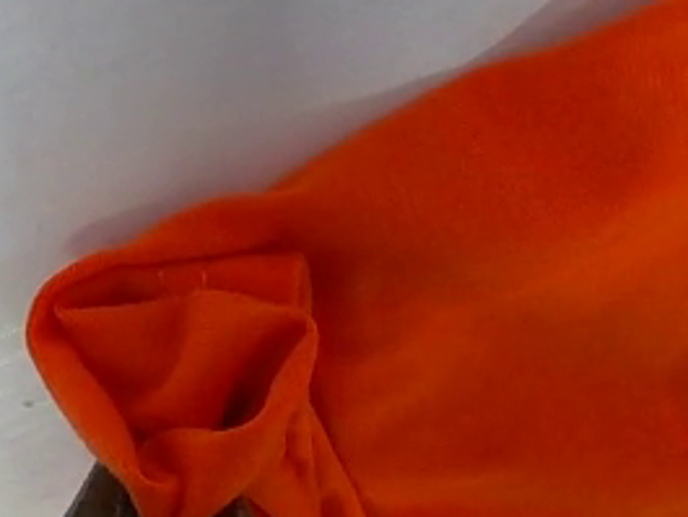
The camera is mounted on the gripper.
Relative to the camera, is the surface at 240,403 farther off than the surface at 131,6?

yep

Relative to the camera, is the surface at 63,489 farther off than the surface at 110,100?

yep

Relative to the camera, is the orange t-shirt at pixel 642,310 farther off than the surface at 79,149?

yep

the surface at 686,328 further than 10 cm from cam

yep

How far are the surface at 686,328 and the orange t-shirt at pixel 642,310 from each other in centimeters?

1.0 cm

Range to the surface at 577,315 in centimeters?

15.7 cm

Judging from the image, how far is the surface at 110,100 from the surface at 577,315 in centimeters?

7.6 cm

